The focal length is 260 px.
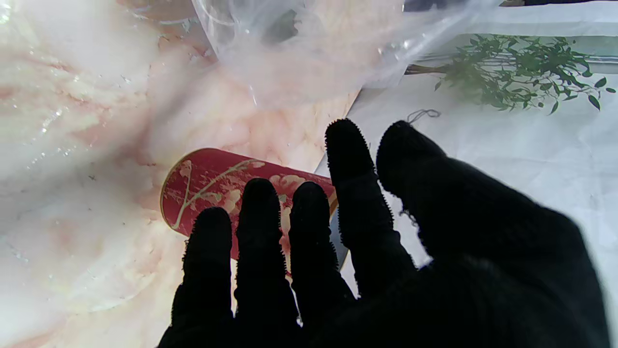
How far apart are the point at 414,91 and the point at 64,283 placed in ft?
2.261

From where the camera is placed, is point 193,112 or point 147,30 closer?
point 147,30

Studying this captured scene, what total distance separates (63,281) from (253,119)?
0.253 metres

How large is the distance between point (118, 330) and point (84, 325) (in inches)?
1.43

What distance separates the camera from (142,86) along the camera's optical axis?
227 millimetres

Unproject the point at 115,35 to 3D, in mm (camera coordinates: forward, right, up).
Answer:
(202, -154, 104)

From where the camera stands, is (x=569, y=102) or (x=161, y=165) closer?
(x=161, y=165)

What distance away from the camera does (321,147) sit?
0.587 m

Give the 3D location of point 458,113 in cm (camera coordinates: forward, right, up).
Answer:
(55.2, 30.2, 11.9)

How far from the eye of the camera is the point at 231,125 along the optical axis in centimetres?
33.2

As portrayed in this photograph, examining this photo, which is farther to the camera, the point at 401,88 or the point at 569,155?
the point at 401,88

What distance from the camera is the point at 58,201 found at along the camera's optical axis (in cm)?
19.4

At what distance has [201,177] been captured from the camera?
0.250m

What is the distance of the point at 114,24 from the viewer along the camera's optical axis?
19.9 cm

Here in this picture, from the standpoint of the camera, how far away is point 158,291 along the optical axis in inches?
11.31

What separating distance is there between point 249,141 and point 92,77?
0.189 metres

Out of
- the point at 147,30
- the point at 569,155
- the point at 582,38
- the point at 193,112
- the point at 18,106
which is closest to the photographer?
the point at 18,106

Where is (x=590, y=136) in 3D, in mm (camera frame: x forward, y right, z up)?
(428, 457, 57)

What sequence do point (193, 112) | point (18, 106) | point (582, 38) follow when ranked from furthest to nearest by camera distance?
point (582, 38)
point (193, 112)
point (18, 106)

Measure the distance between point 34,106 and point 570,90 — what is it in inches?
29.51

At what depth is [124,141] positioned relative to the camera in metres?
0.226

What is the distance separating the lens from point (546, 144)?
1.456 ft

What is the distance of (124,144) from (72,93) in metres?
0.052
